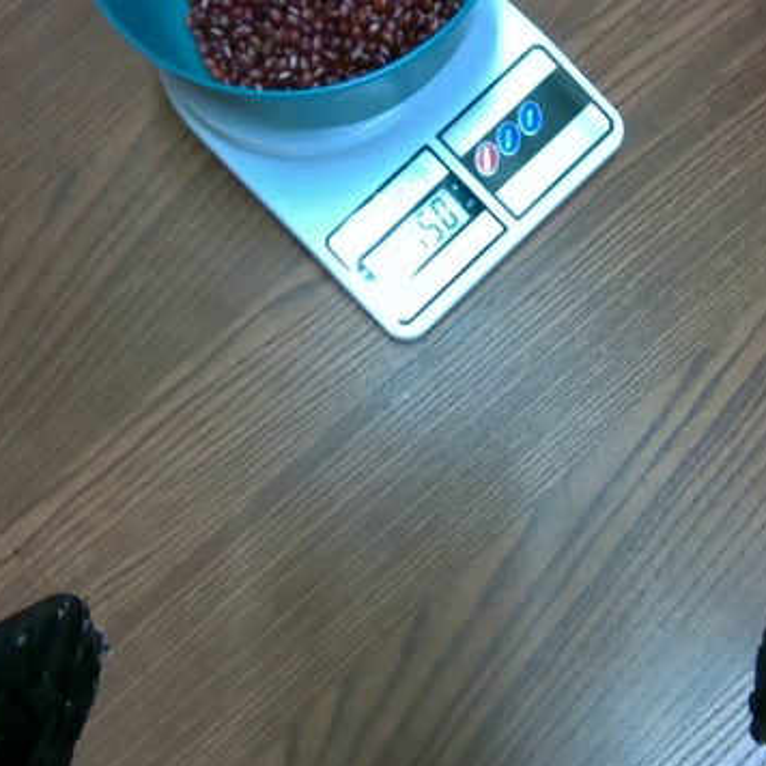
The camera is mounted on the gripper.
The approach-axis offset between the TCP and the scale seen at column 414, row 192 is 0.26 m.
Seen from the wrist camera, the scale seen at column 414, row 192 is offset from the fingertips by 0.01 m left.
